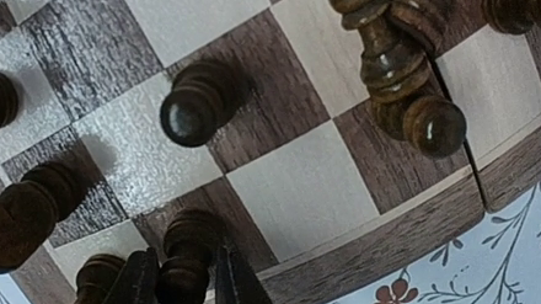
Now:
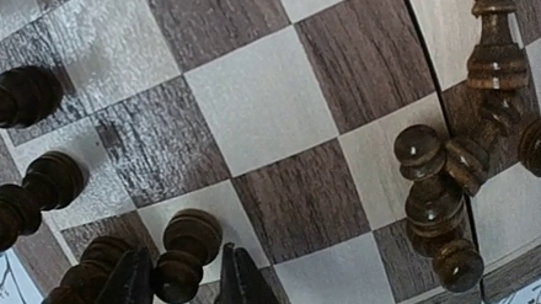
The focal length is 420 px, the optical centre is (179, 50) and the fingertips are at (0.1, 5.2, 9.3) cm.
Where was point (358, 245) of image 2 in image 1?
[320, 140]
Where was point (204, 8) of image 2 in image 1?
out of view
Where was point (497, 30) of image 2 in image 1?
out of view
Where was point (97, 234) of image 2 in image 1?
[37, 162]
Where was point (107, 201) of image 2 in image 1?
[43, 119]
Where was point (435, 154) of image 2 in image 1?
out of view
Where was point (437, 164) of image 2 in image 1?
[378, 4]
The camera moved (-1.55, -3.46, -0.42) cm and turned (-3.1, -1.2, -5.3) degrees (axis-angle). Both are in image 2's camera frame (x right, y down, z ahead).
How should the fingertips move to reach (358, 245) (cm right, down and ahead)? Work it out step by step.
In image 1: (320, 140)
Lens distortion: too large to triangulate
Depth ≈ 10.1 cm
Right of the camera ≈ 5.0 cm
Down from the camera ≈ 5.4 cm
Offset = (right, down, depth) - fingertips = (5.0, 5.4, 10.1) - (0.1, 5.2, 9.3) = (4.9, 0.2, 0.8) cm
Between the fingers? maybe
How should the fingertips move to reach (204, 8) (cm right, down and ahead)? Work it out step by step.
In image 1: out of view, so can't triangulate
Depth ≈ 10.2 cm
Right of the camera = (x - centre x) · depth / focal length = (204 - 179) · 10.2 / 420 = 0.6 cm
Down from the camera = (y - centre y) · depth / focal length = (8 - 50) · 10.2 / 420 = -1.0 cm
Offset = (right, down, depth) - fingertips = (0.6, -1.0, 10.2) - (0.1, 5.2, 9.3) = (0.5, -6.2, 0.9) cm
Between the fingers? no
